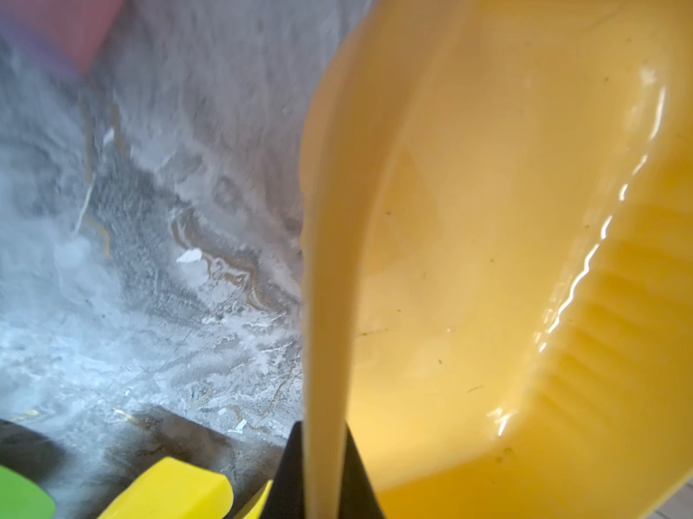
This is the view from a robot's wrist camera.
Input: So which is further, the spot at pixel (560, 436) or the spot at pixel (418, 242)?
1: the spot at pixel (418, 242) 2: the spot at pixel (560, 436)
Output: 2
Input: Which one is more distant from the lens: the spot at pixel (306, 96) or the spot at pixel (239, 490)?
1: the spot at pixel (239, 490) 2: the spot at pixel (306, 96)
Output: 1
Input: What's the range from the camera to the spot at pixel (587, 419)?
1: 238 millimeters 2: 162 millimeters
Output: 2
